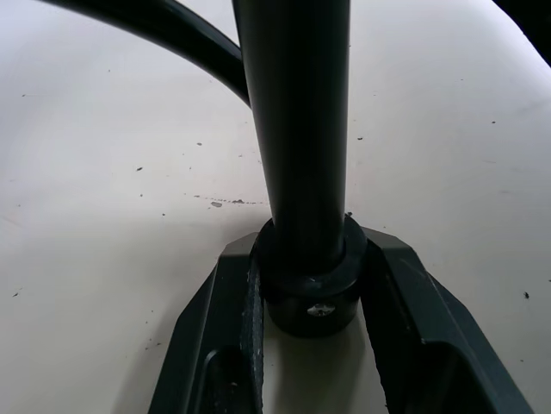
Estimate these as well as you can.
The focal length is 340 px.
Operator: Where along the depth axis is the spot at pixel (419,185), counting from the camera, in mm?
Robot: 122 mm
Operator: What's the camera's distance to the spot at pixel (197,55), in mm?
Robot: 67 mm
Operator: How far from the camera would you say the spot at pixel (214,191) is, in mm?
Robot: 129 mm
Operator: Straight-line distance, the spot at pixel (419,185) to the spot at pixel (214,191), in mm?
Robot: 76 mm
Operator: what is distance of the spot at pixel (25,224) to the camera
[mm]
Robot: 124 mm
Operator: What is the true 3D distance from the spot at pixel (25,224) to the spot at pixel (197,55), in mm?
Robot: 104 mm
